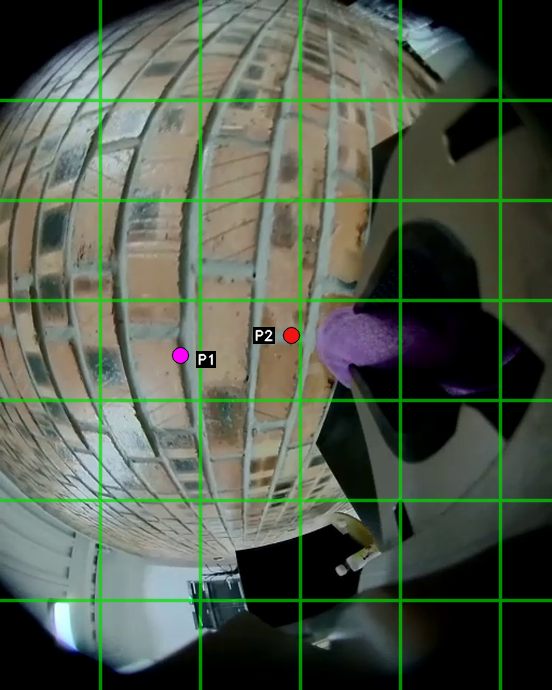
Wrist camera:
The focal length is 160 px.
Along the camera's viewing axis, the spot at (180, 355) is 14.1 cm out.
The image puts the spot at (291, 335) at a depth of 16.7 cm.
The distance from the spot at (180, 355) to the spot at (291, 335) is 11.2 cm.
